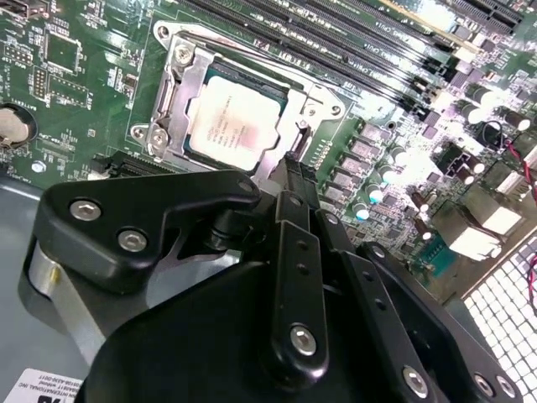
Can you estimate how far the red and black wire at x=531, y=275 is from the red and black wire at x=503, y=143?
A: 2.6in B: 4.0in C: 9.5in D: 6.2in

A

